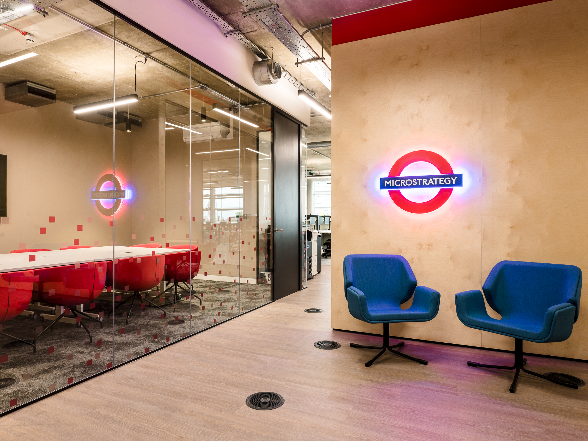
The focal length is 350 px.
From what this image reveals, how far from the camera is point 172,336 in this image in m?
3.96

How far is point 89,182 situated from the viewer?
2987 millimetres

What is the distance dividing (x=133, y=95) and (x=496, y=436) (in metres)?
4.04

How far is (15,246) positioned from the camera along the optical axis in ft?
7.98

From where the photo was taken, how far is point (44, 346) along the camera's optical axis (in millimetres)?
2654

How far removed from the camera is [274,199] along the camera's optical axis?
19.7 ft

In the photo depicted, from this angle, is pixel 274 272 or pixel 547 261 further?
pixel 274 272

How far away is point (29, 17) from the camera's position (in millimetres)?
2505

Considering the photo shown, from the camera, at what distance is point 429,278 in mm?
4059

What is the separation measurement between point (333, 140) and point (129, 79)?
96.4 inches

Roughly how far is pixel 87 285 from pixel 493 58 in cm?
464

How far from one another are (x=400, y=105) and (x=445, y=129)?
59 centimetres

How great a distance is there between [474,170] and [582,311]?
1.72 metres

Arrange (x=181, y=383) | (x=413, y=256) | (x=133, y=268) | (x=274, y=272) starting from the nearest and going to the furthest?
(x=181, y=383), (x=133, y=268), (x=413, y=256), (x=274, y=272)

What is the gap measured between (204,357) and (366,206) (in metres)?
2.51

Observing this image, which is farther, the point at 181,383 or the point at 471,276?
the point at 471,276

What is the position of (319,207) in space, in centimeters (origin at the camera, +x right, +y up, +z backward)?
(139, 72, -1949)

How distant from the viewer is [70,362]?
290cm

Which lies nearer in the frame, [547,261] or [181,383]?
[181,383]

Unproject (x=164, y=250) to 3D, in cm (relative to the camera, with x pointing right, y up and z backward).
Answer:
(-143, -33, -383)

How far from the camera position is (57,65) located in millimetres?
2679

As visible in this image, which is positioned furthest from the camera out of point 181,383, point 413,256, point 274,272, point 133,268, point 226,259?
point 274,272

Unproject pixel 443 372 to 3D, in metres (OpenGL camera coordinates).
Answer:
(1.36, -1.39, -3.25)
